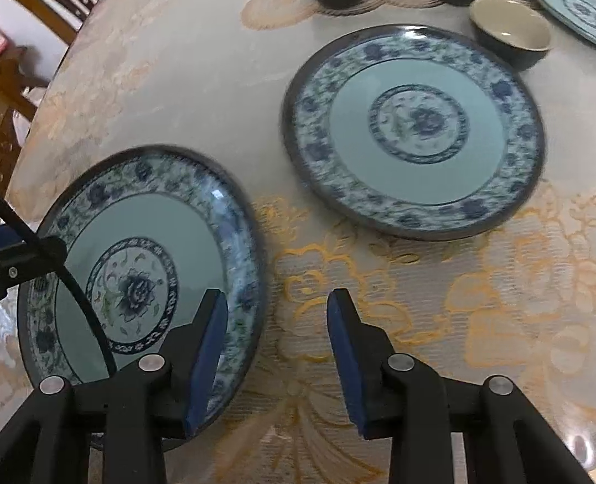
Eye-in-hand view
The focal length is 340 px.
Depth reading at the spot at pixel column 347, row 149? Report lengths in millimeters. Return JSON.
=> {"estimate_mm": 174}
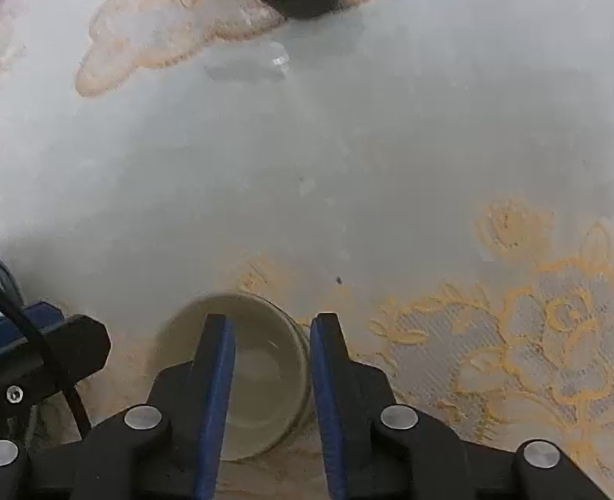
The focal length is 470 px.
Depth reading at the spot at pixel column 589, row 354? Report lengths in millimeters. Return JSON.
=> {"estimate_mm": 157}
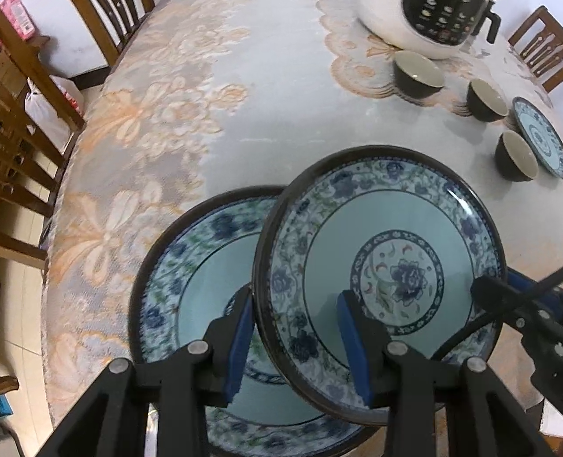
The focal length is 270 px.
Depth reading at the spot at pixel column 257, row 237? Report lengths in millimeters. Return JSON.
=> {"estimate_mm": 169}
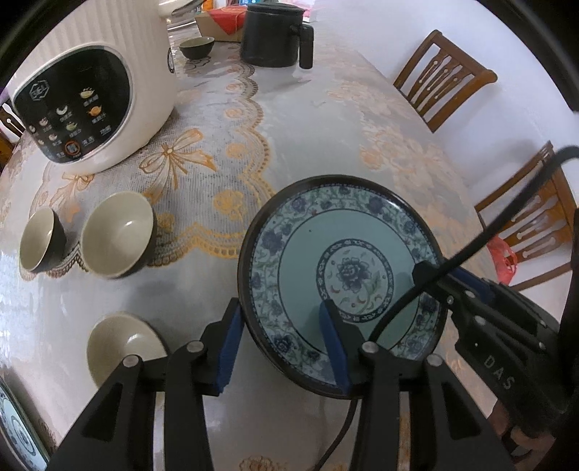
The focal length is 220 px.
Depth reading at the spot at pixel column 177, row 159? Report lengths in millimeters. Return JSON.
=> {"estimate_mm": 169}
